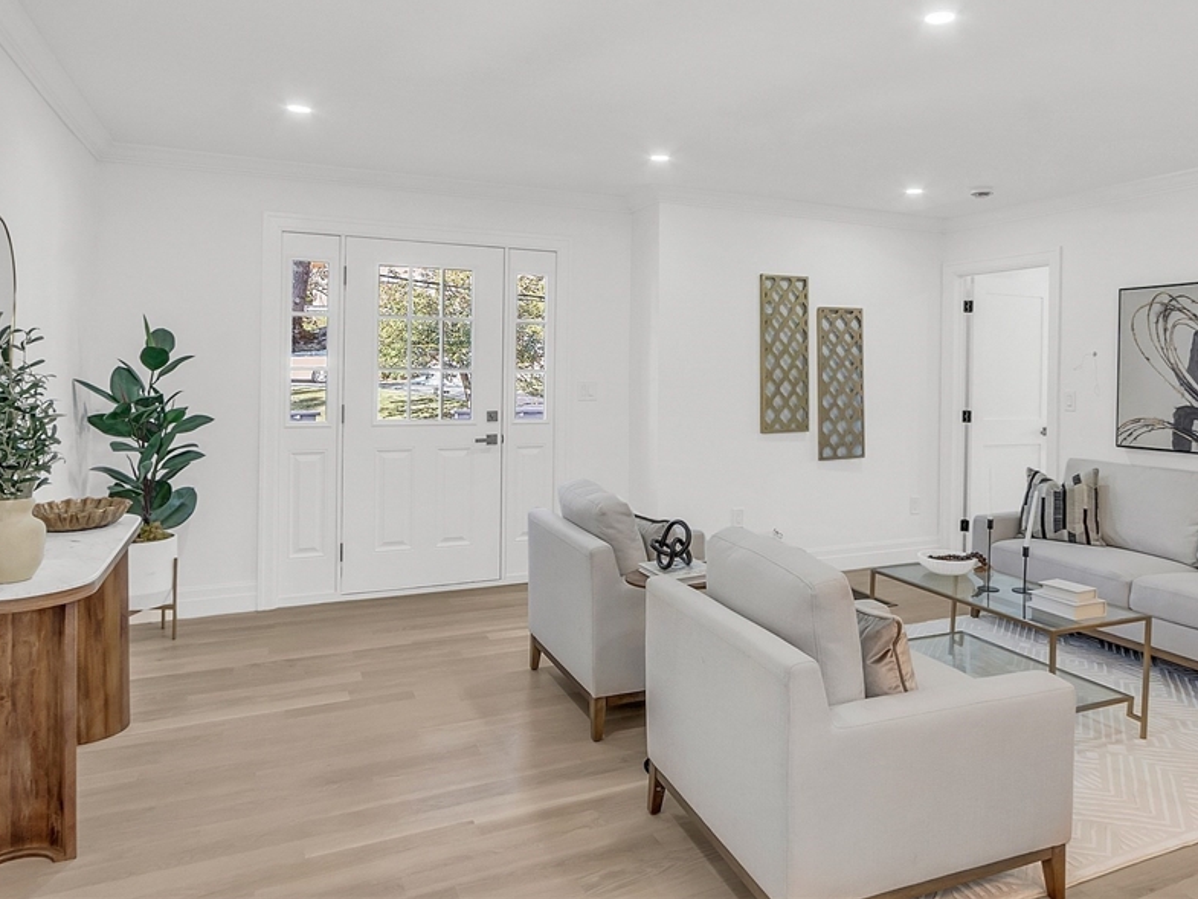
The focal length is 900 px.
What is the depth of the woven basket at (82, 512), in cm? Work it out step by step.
Edges: (33, 515), (130, 507)
Real span ≈ 33.2 cm
Span in pixels = √((130 − 33)² + (515 − 507)²) = 97 px
Depth = focal length × real span / span in pixels = 900 × 33.2 / 97 = 308.0 cm
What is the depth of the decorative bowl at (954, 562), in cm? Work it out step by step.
Edges: (920, 564), (983, 564)
Real span ≈ 25.9 cm
Span in pixels = 983 − 920 = 63 px
Depth = focal length × real span / span in pixels = 900 × 25.9 / 63 = 370.0 cm
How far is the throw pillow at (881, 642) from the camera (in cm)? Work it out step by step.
Edges: (876, 600), (887, 695)
Real span ≈ 22.9 cm
Span in pixels = √((887 − 876)² + (695 − 600)²) = 96 px
Depth = focal length × real span / span in pixels = 900 × 22.9 / 96 = 214.7 cm
